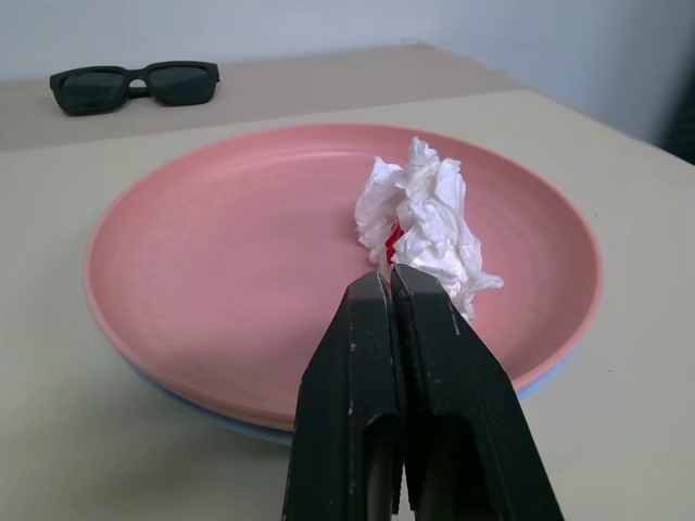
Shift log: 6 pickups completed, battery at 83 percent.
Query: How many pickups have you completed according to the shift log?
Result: 6 pickups
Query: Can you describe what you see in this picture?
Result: Your black gripper reaches over a pink plate holding a crumpled white tissue-like wad with a bit of red in it, with a blue rim showing beneath the plate and dark sunglasses behind it on a pale table.
Query: Compute the depth of the crumpled wad at pixel (427, 224) in camera coordinates.
Result: 5.9 inches.
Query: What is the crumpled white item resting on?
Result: The crumpled white item is resting on the pink plate.
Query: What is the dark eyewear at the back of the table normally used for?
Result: Shielding the eyes from sunlight
Query: what depth is the pink plate at pixel (217, 271) at
Result: I'd say 7.4 inches.
